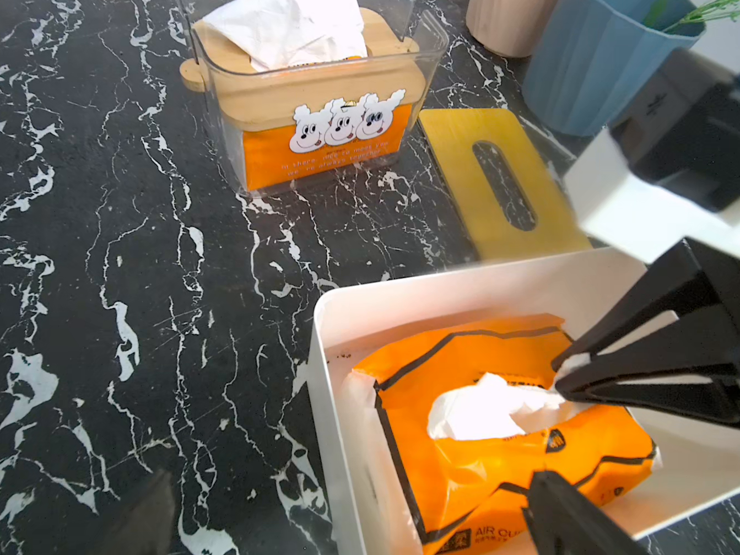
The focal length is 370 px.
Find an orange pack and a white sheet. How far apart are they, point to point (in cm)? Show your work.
Orange pack: pixel (480, 474), depth: about 15.7 cm
White sheet: pixel (485, 411), depth: about 16.5 cm
Gap in the image plane: about 2.3 cm
Depth gap = 16.5 - 15.7 = 0.8 cm
Straight-line distance = sqrt(gap in the image plane^2 + depth gap^2) = sqrt(2.3^2 + 0.8^2) = 2.4 cm
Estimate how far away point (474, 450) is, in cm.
16.0
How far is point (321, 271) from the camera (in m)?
0.288
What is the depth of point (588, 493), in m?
0.171
